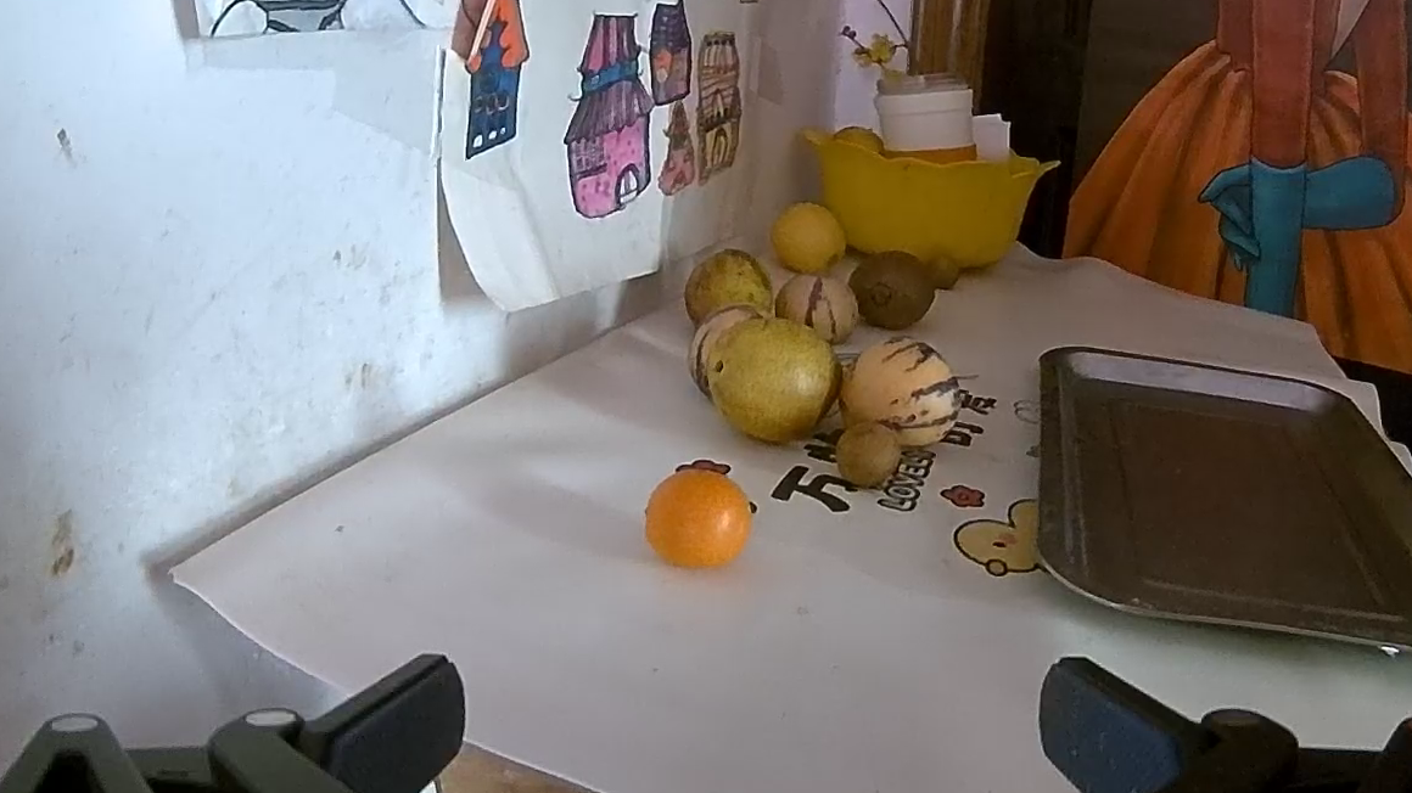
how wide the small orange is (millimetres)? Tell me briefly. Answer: The small orange measures 35 mm across.
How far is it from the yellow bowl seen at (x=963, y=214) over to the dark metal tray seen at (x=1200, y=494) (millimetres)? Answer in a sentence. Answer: The distance of the yellow bowl seen at (x=963, y=214) from the dark metal tray seen at (x=1200, y=494) is about 369 mm.
